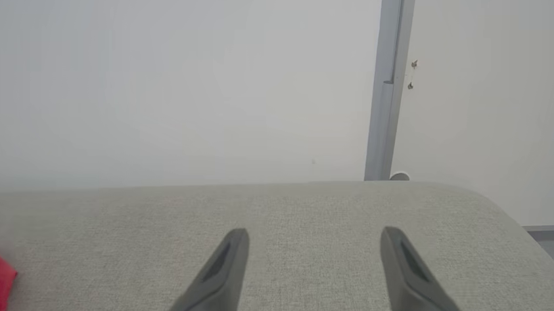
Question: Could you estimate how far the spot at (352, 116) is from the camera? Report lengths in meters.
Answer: 0.58 meters.

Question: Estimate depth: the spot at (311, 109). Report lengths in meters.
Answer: 0.57 meters.

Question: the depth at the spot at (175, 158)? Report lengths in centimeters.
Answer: 60 centimeters.

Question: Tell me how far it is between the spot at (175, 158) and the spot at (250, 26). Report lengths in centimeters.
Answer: 26 centimeters.

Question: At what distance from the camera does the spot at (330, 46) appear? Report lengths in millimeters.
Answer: 532 millimeters.

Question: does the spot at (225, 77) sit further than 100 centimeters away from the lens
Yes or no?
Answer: No.

